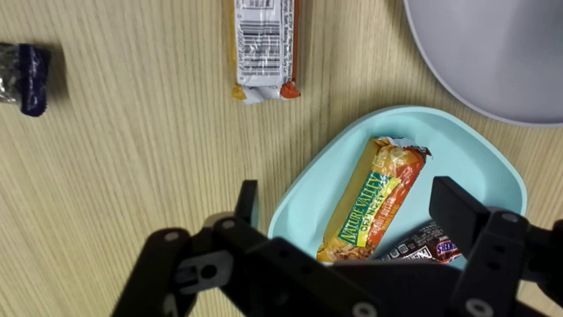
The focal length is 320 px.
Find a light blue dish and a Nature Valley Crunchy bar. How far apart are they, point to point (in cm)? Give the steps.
Light blue dish: at (466, 160), depth ≈ 26.5 cm
Nature Valley Crunchy bar: at (392, 161), depth ≈ 23.0 cm
Gap in the image plane ≈ 7.3 cm
Depth gap = 26.5 - 23.0 = 3.5 cm
Total distance = √(gap in the image plane² + depth gap²) = √(7.3² + 3.5²) = 8.1 cm
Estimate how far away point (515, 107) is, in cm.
23.8
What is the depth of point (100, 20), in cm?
20.4
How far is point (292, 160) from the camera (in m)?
0.26
